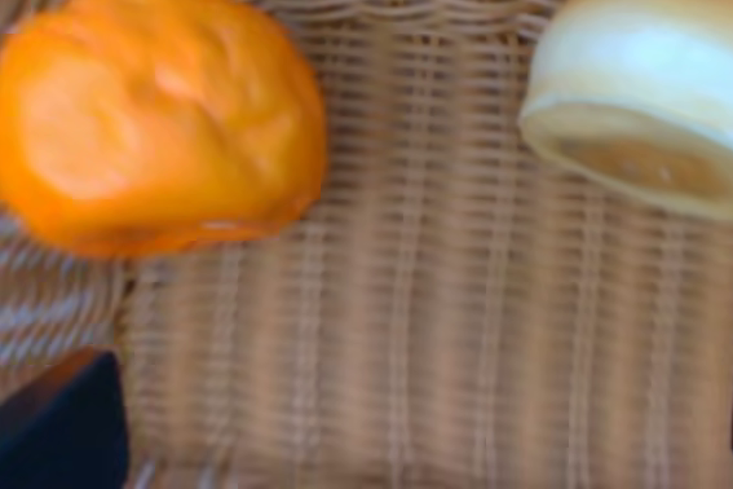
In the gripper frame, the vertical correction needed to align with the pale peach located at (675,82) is 32 mm up.
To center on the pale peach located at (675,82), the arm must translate right.
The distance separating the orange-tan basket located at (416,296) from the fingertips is 103 mm.
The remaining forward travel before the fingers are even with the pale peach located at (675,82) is 59 mm.
